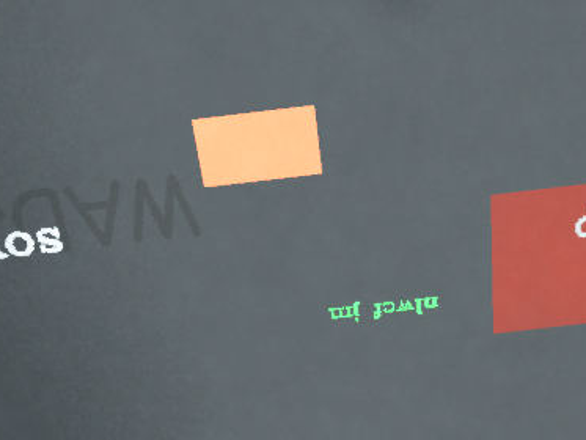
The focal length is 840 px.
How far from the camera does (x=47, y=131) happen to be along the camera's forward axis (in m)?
0.210

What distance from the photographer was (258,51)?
202 mm

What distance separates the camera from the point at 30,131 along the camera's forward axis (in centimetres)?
21.0

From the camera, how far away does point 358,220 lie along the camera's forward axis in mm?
222

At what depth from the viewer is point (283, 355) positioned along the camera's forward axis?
240 mm

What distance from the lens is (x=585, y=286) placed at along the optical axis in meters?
0.232

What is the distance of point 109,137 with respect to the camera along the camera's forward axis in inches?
8.29
